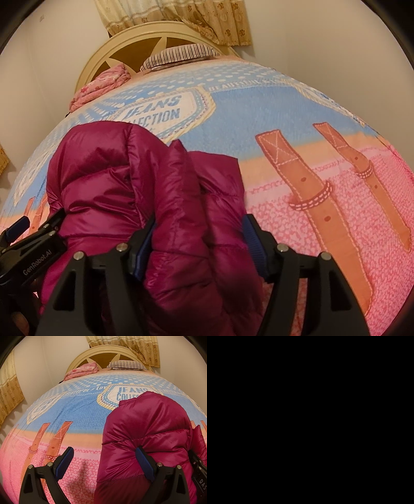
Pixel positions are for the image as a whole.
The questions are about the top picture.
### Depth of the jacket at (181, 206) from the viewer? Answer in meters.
0.090 meters.

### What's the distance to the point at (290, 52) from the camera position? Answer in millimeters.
Approximately 1134 millimeters.

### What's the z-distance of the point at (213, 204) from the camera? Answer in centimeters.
Looks like 12.0 centimeters.

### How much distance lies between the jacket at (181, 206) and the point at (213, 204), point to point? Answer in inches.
Looks like 1.4 inches.

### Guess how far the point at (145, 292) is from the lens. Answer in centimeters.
Looks like 6.1 centimeters.

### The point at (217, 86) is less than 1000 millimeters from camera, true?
Yes.

